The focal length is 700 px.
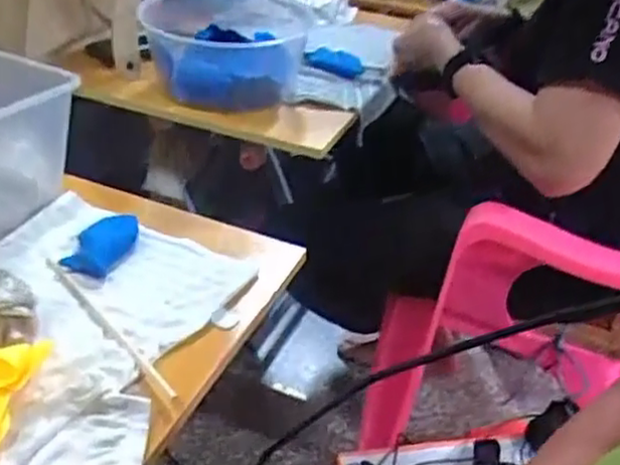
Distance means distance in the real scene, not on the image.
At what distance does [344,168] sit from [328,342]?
1.449 ft

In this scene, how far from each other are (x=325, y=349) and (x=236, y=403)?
204 millimetres

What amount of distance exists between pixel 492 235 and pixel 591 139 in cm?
14.8

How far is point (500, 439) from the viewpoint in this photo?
3.019 ft

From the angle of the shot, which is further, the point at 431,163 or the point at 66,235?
the point at 431,163

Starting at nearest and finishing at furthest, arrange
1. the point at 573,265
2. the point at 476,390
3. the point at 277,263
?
1. the point at 277,263
2. the point at 573,265
3. the point at 476,390

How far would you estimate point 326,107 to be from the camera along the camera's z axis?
926 millimetres

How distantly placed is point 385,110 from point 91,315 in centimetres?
53.3

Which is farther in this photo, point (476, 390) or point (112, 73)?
point (476, 390)

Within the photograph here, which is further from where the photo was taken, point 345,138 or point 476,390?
point 476,390

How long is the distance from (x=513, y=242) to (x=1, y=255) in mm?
561

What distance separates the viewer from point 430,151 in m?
1.024

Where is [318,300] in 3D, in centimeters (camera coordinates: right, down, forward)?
(1.4, 11.2, 114.8)

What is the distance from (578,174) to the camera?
2.546ft

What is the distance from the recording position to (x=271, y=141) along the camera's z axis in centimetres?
85.1

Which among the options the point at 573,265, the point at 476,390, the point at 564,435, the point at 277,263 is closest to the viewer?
the point at 564,435

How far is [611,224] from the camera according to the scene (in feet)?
2.787

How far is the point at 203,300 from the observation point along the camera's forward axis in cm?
62.4

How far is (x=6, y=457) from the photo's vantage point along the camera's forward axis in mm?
458

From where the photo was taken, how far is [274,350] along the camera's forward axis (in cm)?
127.8

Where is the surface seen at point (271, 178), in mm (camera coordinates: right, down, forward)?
(-61, -85, 1096)

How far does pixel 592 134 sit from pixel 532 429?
1.326 feet

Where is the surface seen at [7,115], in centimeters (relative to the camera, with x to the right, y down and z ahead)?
(-28.2, -10.9, 63.6)
